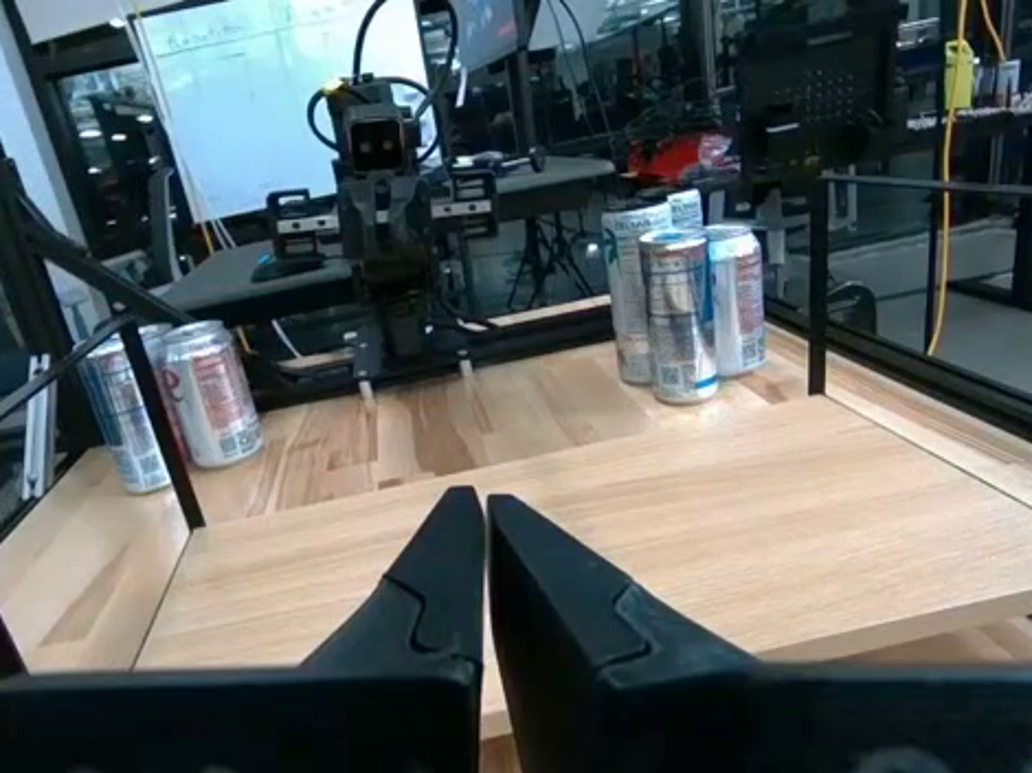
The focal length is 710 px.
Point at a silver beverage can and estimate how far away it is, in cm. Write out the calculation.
Pixel: (736, 255)
Edges: (732, 225), (744, 372)
Span in the image = √((744 − 732)² + (372 − 225)²) = 147 px
Actual span ≈ 12.1 cm
Distance = focal length × actual span ÷ span in the image = 710 × 12.1 ÷ 147 = 58.4 cm
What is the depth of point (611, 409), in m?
0.597
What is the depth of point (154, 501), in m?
0.595
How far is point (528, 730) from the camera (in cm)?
8.0
